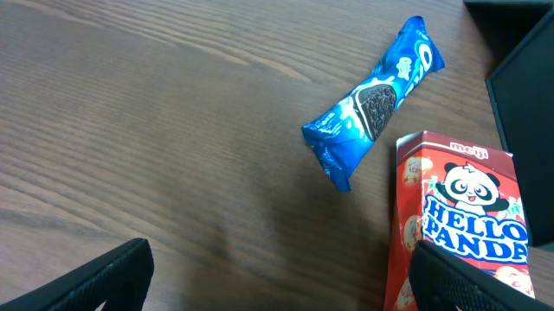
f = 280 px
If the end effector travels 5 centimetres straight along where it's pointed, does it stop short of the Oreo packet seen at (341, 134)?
Yes
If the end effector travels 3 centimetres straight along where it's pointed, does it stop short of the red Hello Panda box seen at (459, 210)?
Yes
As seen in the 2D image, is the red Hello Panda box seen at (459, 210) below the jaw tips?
No
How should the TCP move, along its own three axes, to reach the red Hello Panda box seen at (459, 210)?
Right 10.2 centimetres; down 2.4 centimetres; forward 5.7 centimetres
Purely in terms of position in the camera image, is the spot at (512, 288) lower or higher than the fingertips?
Lower
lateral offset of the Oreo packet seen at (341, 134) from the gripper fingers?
Right 4.1 centimetres
